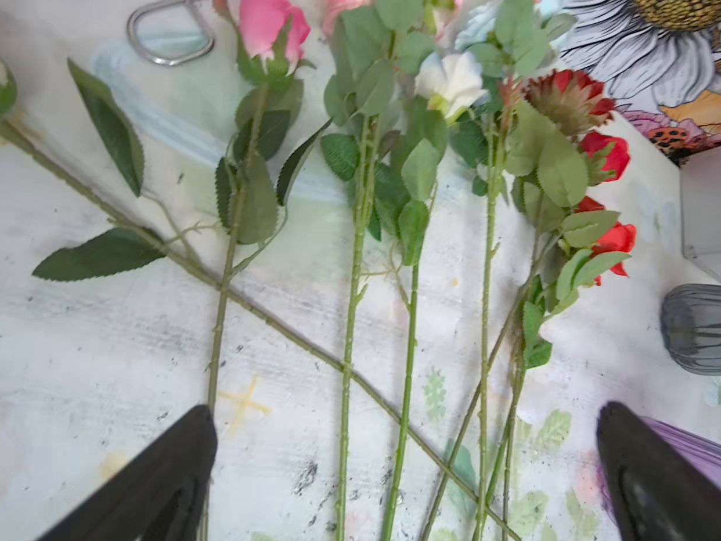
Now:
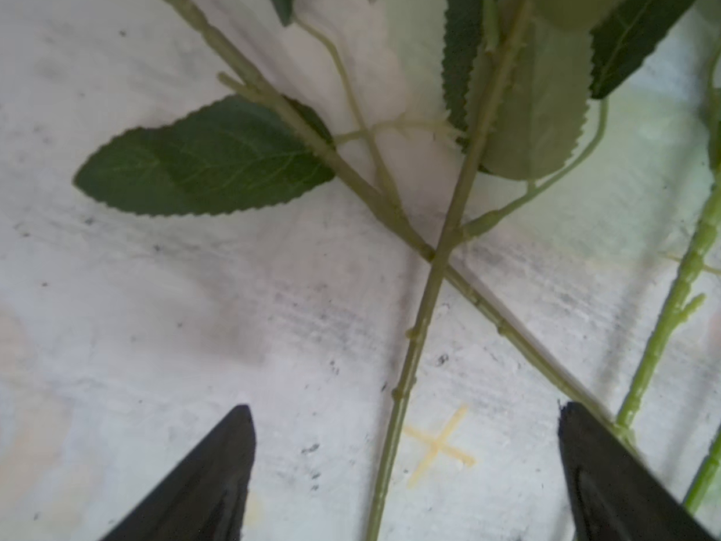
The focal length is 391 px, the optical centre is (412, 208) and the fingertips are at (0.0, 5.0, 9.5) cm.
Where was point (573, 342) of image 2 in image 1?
[316, 327]
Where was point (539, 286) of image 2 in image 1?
[289, 299]
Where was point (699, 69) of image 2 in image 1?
[346, 189]
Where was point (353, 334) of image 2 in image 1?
[184, 340]
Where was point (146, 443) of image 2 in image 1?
[54, 426]
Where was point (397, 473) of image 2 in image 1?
[221, 425]
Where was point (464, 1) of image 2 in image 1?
[222, 177]
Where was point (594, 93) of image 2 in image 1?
[280, 203]
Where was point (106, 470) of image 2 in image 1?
[26, 449]
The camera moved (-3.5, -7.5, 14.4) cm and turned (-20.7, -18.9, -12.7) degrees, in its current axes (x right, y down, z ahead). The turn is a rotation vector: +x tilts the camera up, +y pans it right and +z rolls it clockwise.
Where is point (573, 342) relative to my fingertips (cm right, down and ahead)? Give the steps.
Same point in image 1: (316, 327)
Lens distortion: small
Without the rotation = (316, 327) rotated by (20.7, 18.9, 12.7) degrees = (441, 172)
Parallax in y = 172 - 342 = -170 px
Pixels from centre = 172 - 208 = -36 px
Depth = (focal length × move down - pixels from centre × move ahead) / parallax = (391 × (-7.5) - (-36) × 14.4) / (-170) = (-2932.5 - (-518.4)) / (-170) = -2414.1 / (-170) = 14.2 cm
Right of the camera ≈ 5.9 cm
Down from the camera ≈ 4.6 cm
Offset = (right, down, depth) - fingertips = (5.9, 4.6, 14.2) - (0.0, 5.0, 9.5) = (5.9, -0.4, 4.7) cm
Between the fingers? no
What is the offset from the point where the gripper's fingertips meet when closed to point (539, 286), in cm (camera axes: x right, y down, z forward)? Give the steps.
Same point in image 1: (289, 299)
Lens distortion: small
Without the rotation = (289, 299) rotated by (20.7, 18.9, 12.7) degrees = (422, 141)
Parallax in y = 141 - 286 = -145 px
Pixels from centre = 141 - 208 = -67 px
Depth = (focal length × move down - pixels from centre × move ahead) / parallax = (391 × (-7.5) - (-67) × 14.4) / (-145) = (-2932.5 - (-964.8)) / (-145) = -1967.7 / (-145) = 13.6 cm
Right of the camera ≈ 4.4 cm
Down from the camera ≈ 2.5 cm
Offset = (right, down, depth) - fingertips = (4.4, 2.5, 13.6) - (0.0, 5.0, 9.5) = (4.4, -2.5, 4.1) cm
Between the fingers? no
